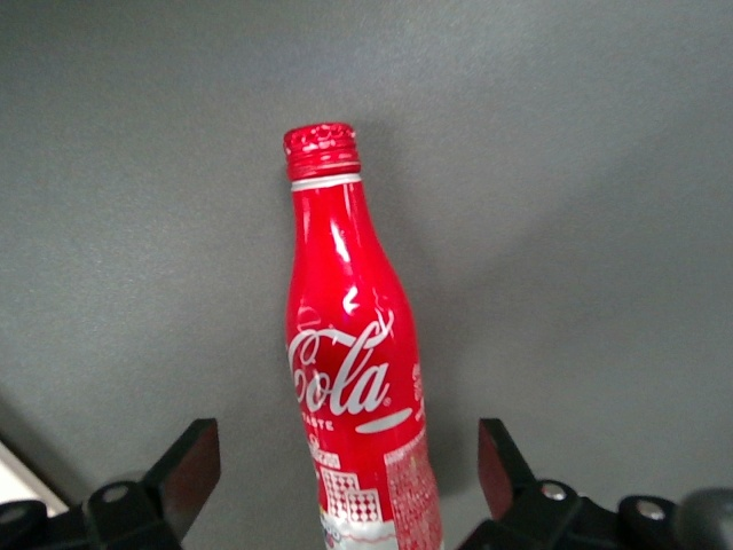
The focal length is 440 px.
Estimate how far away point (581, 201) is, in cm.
19.8
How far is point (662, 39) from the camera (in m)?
0.189
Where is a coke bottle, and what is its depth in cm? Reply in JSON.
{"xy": [349, 325], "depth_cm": 15.3}
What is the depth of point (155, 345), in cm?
20.0
